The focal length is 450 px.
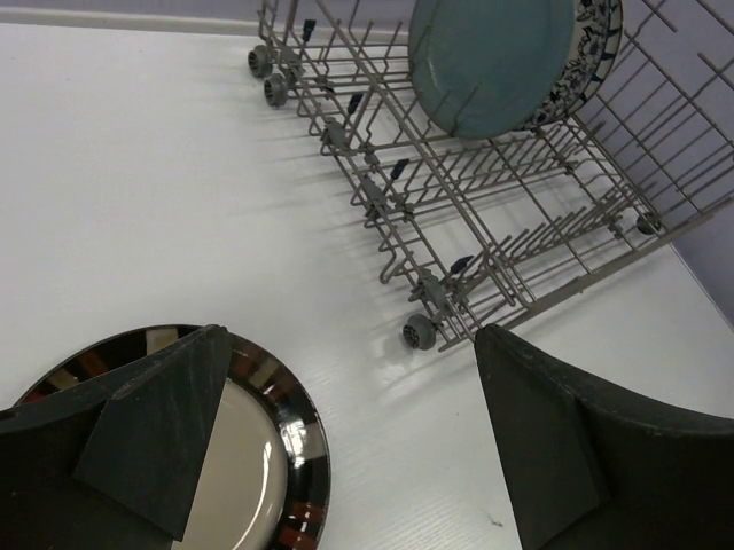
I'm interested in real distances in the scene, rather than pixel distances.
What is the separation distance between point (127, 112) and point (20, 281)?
0.203m

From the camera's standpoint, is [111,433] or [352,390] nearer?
[111,433]

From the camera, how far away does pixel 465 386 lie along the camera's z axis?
0.446 metres

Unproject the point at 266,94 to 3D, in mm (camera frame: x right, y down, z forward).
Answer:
(-122, -221, 526)

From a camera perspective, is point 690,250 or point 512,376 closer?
point 512,376

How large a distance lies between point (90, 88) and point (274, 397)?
1.195ft

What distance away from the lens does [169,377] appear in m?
0.106

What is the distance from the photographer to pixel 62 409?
0.078 m

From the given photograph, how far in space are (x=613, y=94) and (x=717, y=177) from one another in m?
0.212

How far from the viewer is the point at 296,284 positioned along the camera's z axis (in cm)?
42.9

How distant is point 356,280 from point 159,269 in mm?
182

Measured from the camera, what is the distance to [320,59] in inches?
21.78

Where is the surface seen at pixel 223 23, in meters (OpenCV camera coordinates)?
(-0.188, -0.329, 0.567)

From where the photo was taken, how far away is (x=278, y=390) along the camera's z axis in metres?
0.357

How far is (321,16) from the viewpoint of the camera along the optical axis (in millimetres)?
613

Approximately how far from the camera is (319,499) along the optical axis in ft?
1.078

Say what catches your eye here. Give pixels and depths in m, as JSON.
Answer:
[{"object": "teal plate", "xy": [493, 57], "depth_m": 0.497}, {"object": "blue-floral white plate", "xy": [598, 32], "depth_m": 0.494}]

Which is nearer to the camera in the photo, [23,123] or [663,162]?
[23,123]
